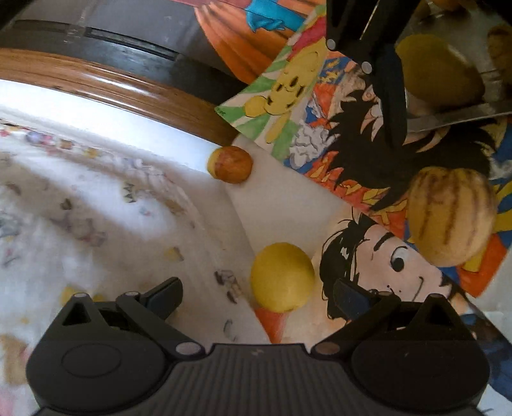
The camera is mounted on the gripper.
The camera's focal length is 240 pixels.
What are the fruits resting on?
Cartoon-print fabric
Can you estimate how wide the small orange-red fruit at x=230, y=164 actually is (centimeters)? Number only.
6.4
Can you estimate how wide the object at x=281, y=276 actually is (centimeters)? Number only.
5.3
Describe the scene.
Several round fruits in yellow and orange-red tones lie on a colourful fabric printed with cartoon characters. A white patterned cloth is bunched up on the left, with a brown wooden edge behind it. Black gripper parts show at the top and bottom of the view.
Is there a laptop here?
No, there is no laptop in view.
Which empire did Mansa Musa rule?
Mansa Musa ruled the Mali Empire.
